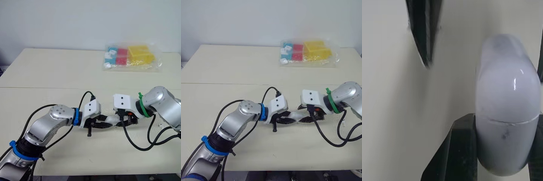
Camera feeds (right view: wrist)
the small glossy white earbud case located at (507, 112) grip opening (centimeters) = 1.9
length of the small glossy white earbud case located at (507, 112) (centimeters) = 5.1
